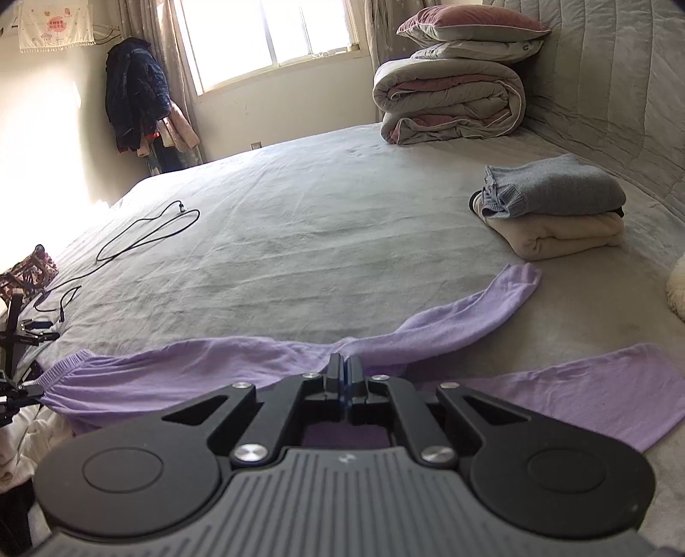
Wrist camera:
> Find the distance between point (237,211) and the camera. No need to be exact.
72 cm.
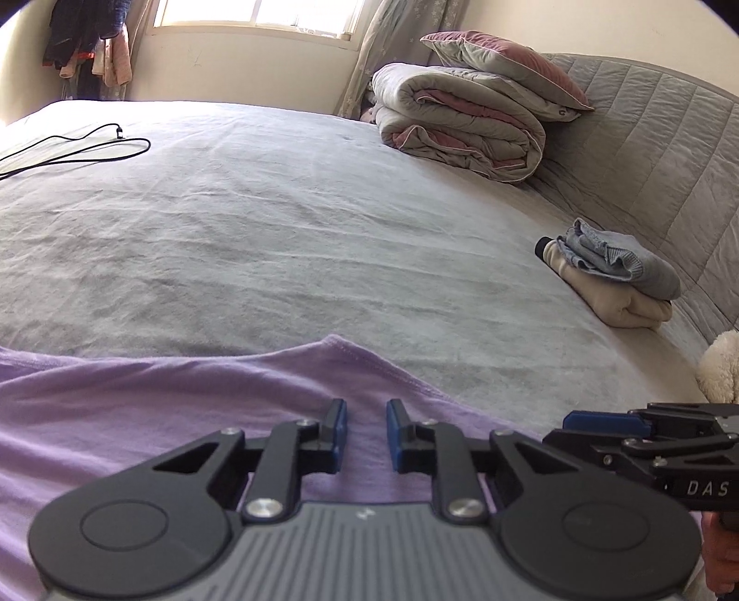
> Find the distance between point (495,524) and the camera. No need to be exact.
5 cm.
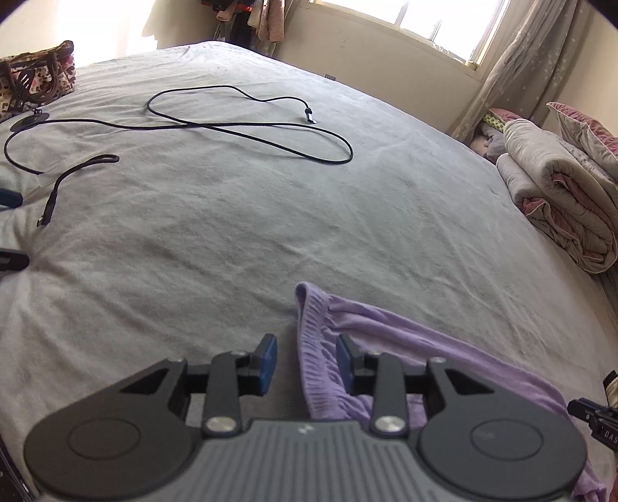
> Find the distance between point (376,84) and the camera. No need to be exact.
181 cm.
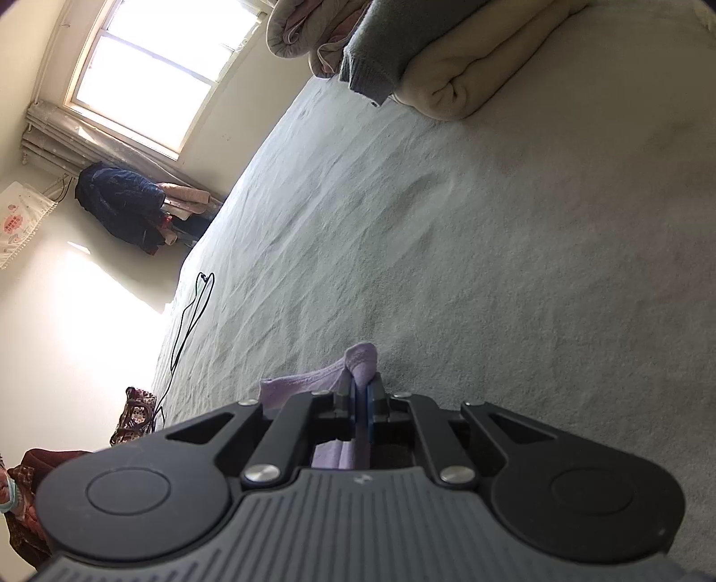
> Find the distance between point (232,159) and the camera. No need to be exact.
234 cm.
